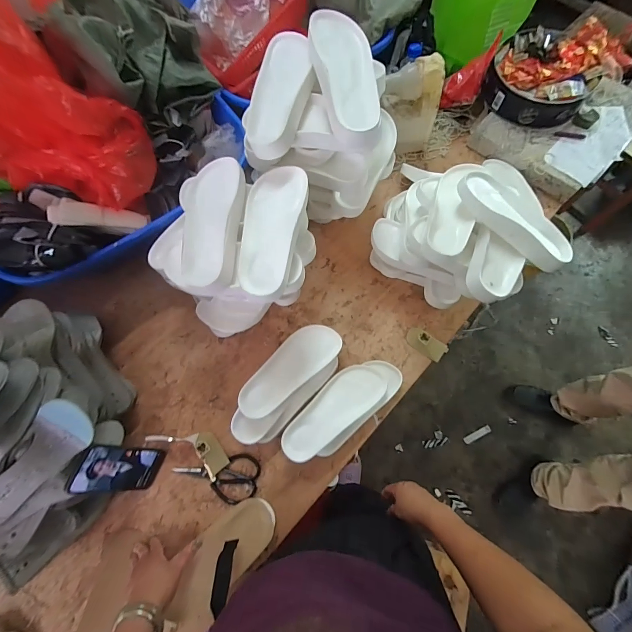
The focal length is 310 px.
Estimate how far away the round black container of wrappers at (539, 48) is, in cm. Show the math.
Edges: (561, 32), (504, 119)
Actual span ≈ 27.5 cm
Span in pixels = √((561 − 504)² + (119 − 32)²) = 104 px
Depth = focal length × actual span / span in pixels = 310 × 27.5 / 104 = 82.0 cm
